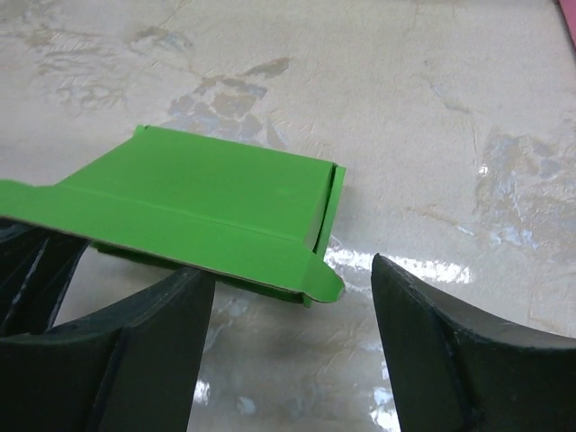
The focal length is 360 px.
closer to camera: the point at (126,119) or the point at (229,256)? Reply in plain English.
When the point at (126,119) and the point at (229,256) are compared by distance to the camera, the closer is the point at (229,256).
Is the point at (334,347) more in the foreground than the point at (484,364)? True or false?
false
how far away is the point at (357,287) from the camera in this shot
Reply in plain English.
By my estimate, the point at (357,287) is 0.22 m from the camera.
